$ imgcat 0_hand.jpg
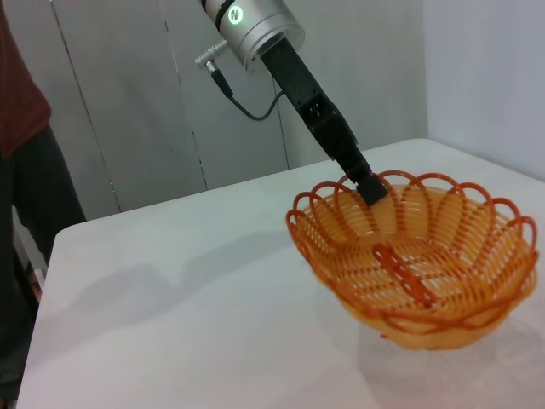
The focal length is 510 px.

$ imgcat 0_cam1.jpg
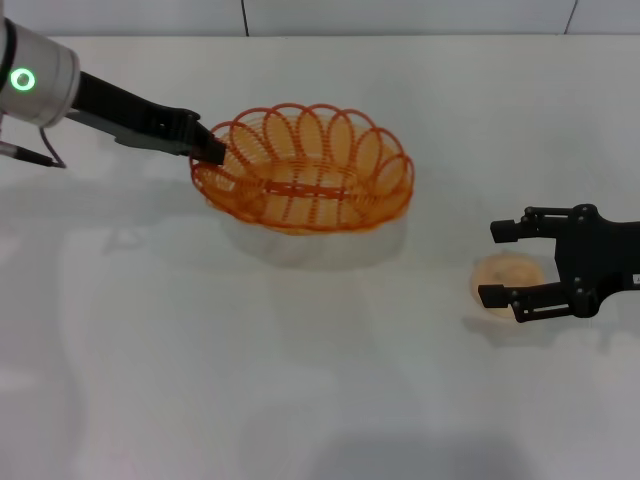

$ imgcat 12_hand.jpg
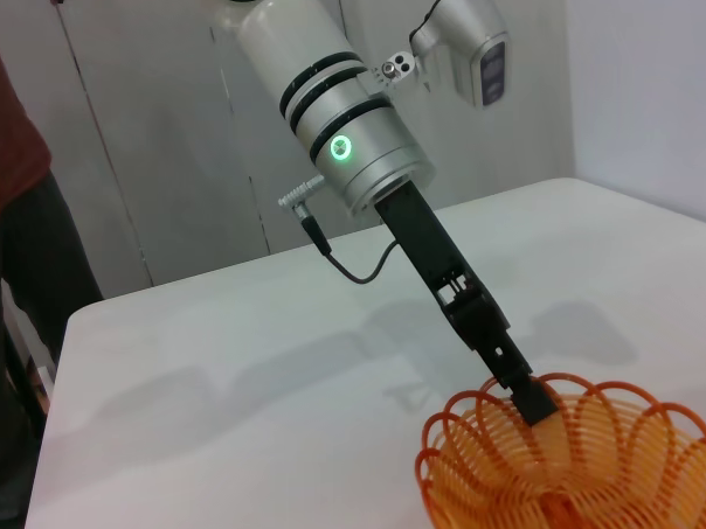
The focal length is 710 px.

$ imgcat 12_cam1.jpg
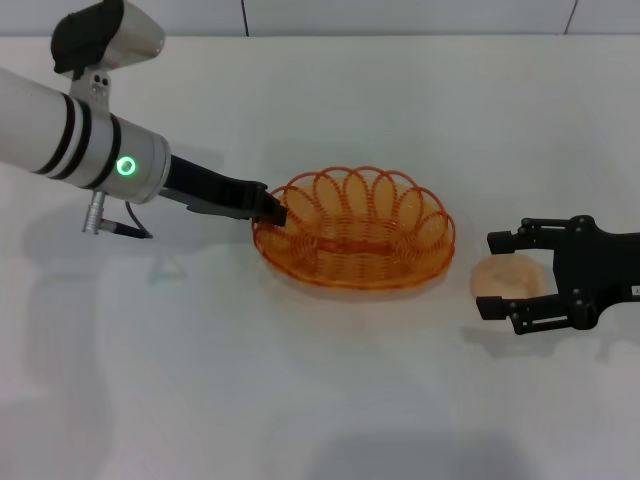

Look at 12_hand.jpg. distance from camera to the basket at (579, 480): 35.3 cm
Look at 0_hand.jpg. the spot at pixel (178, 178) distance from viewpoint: 222.6 cm
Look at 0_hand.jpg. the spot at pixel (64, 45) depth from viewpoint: 198.9 cm
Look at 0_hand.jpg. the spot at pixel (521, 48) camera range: 65.0 cm
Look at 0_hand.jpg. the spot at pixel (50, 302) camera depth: 56.0 cm
